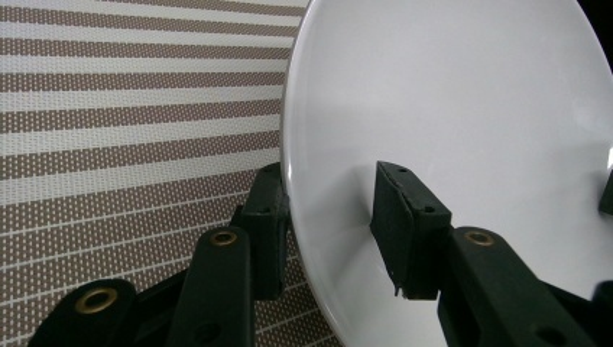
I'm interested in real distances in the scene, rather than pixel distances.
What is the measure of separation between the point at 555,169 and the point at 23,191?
0.796 feet

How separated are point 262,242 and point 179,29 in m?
0.174

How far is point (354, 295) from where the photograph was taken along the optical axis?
8.7cm

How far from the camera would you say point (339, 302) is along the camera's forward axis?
0.277 feet

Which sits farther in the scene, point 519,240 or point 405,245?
point 519,240

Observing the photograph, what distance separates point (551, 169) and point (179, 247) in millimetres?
183

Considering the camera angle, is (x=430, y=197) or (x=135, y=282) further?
(x=135, y=282)

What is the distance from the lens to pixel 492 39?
5.84 inches

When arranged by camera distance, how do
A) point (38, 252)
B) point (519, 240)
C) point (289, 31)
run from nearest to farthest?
1. point (38, 252)
2. point (519, 240)
3. point (289, 31)

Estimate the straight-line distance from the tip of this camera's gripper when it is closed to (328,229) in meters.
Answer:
0.024

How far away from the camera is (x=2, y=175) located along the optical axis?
0.415 ft

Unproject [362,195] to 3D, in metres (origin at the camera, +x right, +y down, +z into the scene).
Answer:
(0.018, 0.007, 0.100)

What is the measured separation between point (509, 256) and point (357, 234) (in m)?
0.041

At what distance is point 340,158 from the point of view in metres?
0.099

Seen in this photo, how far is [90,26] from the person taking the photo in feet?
0.566

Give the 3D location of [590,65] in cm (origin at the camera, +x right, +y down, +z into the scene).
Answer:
(15.1, -5.7, 16.5)

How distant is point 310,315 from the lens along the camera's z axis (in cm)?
14.3

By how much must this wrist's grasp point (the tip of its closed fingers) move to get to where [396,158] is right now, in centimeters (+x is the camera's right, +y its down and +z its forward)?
(2.4, -1.3, 0.2)

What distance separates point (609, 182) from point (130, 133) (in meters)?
0.244

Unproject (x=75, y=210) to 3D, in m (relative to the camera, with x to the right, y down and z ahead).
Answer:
(-0.096, 0.015, 0.130)

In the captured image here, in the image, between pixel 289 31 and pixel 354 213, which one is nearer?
pixel 354 213

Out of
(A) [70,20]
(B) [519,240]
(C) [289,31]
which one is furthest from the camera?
(C) [289,31]

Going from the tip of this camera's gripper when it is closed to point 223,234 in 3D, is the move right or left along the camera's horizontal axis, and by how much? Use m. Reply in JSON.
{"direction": "left", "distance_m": 0.028}

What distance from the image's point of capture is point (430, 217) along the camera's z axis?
70 mm

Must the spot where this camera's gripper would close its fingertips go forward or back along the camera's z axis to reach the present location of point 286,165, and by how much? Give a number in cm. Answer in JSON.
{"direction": "back", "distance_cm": 2.3}

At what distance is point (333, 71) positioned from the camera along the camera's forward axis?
0.101 m

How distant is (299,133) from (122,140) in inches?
4.08
